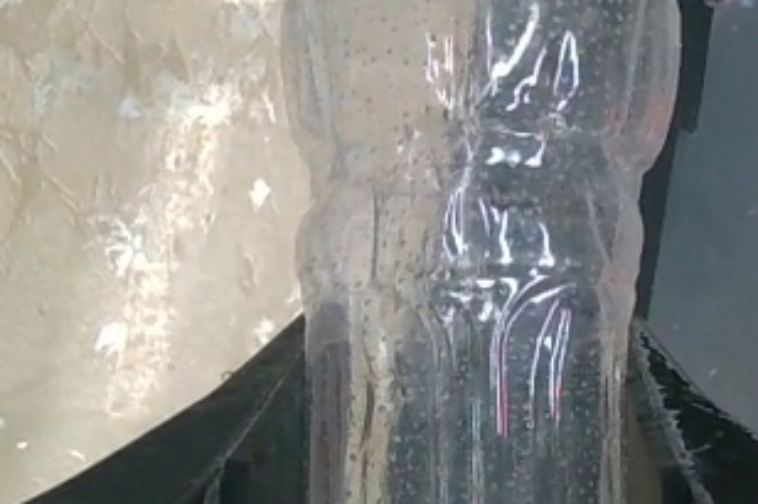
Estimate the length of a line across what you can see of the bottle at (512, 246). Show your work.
Actual span ≈ 4.3 cm
Opposite edges: (298, 257), (640, 241)
Span in pixels = √((640 - 298)² + (257 - 241)²) = 342 px
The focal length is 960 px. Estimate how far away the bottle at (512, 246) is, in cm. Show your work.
Depth = focal length · actual span / span in pixels = 960 · 4.3 / 342 = 12.1 cm
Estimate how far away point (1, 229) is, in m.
0.30
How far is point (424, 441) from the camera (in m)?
0.10
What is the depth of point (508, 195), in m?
0.11
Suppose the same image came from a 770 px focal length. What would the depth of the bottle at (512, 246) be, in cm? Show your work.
Depth = focal length · actual span / span in pixels = 770 · 4.3 / 342 = 9.7 cm
